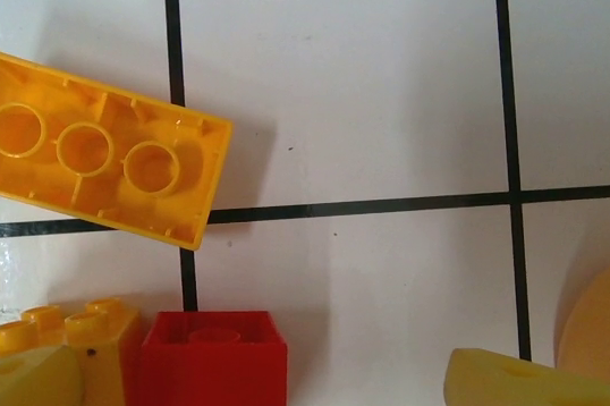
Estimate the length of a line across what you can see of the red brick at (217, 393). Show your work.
True span ≈ 3.1 cm
Edge pixels: (135, 393), (286, 393)
Span in the image = 286 - 135 = 151 px
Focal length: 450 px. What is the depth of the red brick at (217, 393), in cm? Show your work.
Distance from the camera = focal length × true span / span in the image = 450 × 3.1 / 151 = 9.2 cm
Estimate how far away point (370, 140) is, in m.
0.13
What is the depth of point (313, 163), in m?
0.13
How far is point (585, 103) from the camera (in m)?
0.14
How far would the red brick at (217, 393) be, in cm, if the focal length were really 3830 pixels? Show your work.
Distance from the camera = focal length × true span / span in the image = 3830 × 3.1 / 151 = 78.6 cm
